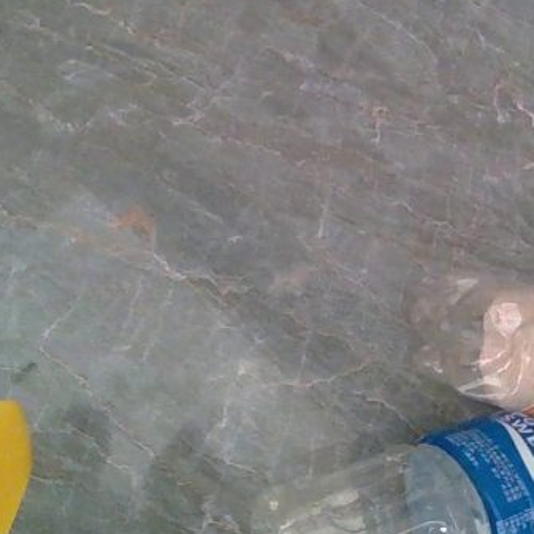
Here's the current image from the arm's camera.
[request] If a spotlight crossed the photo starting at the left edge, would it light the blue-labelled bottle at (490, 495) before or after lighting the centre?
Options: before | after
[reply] after
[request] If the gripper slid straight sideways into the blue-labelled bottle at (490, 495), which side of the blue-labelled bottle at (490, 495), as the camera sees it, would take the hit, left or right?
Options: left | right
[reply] left
